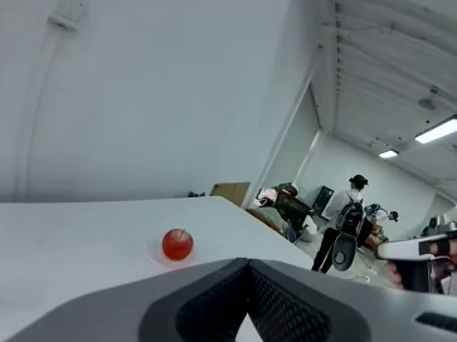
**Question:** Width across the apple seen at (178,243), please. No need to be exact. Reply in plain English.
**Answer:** The span of the apple seen at (178,243) from edge to edge is 8 cm.

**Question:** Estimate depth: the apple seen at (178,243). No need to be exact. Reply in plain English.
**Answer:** Measured from the camera, the apple seen at (178,243) is 43 cm away.

